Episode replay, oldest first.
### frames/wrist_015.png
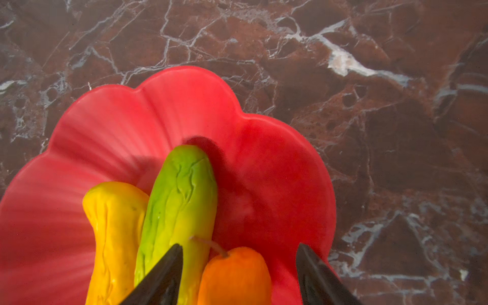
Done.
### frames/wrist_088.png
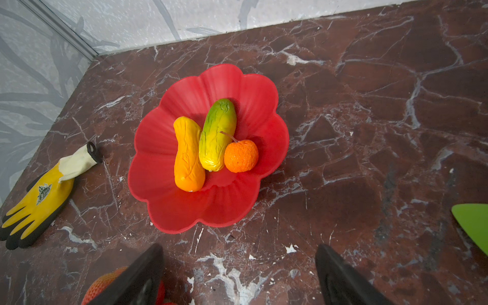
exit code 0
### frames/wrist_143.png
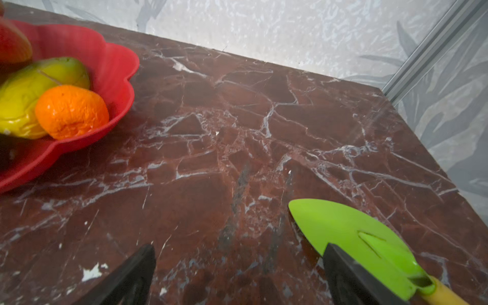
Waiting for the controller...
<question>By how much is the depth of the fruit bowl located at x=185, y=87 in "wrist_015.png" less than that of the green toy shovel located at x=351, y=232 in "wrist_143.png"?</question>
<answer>2.5 centimetres</answer>
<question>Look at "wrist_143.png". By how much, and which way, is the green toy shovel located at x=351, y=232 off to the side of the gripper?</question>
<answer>Right by 10.2 centimetres</answer>
